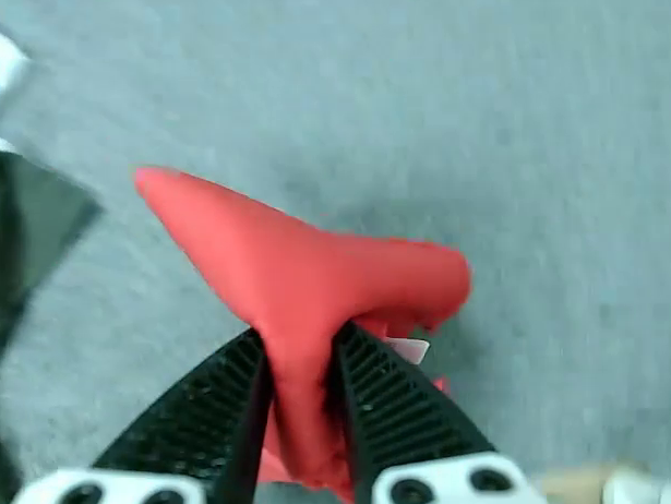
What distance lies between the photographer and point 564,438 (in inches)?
12.80

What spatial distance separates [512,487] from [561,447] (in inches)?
11.43

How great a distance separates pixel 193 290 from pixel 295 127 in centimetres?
13.5

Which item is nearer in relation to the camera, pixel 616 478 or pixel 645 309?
pixel 616 478

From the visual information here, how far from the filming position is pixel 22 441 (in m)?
0.290

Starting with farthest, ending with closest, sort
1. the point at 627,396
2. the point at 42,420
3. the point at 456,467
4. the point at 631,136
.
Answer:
the point at 631,136 > the point at 627,396 > the point at 42,420 > the point at 456,467

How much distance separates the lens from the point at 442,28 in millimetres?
388

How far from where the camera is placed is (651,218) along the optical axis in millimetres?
367

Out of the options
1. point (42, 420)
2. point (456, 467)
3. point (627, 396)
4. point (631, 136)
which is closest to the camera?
point (456, 467)

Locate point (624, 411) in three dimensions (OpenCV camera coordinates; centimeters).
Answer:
(19.0, 10.5, 33.3)

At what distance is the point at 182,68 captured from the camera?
0.357 metres

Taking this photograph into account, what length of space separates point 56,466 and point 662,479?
1.240 feet

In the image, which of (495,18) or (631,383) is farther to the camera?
(495,18)

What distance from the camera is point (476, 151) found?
0.366 m

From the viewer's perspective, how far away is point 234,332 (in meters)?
0.317

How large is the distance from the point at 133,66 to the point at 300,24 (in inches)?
4.99

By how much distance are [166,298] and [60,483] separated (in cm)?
25.6

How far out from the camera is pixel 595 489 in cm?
31.7

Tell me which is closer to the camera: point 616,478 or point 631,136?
point 616,478

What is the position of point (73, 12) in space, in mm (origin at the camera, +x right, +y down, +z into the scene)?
(-192, -175, 358)

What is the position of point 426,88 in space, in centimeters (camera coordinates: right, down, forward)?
(6.8, -12.3, 37.4)

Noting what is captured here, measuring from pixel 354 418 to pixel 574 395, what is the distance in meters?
0.291

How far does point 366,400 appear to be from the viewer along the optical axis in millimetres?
96
